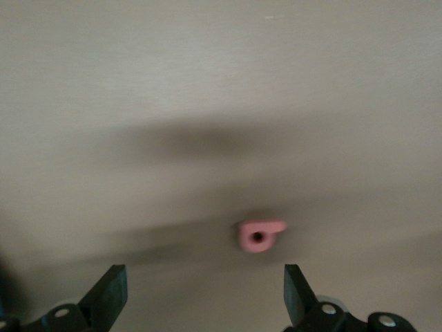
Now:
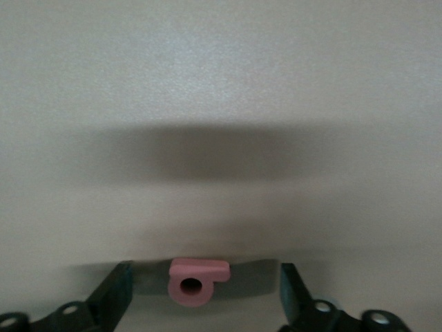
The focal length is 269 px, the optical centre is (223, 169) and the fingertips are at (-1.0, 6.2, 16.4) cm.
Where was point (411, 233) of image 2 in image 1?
[407, 181]
